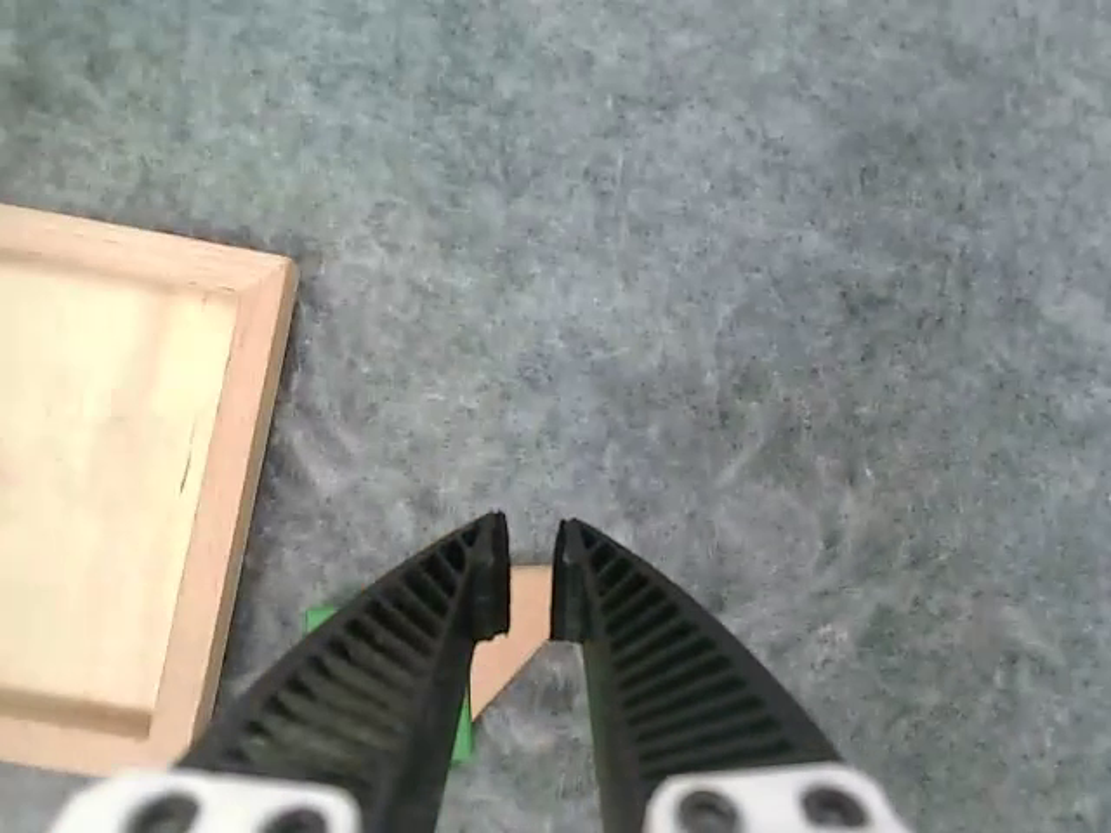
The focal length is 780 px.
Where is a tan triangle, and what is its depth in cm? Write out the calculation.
Pixel: (523, 608)
Edges: (480, 714), (546, 566)
Size in pixels = sqrt((546 - 480)^2 + (714 - 566)^2) = 162 px
Physical size ≈ 3.8 cm
Depth = focal length * physical size / size in pixels = 780 * 3.8 / 162 = 18.3 cm
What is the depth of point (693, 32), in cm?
20.4
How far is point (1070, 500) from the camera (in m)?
0.201
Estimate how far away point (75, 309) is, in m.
0.181
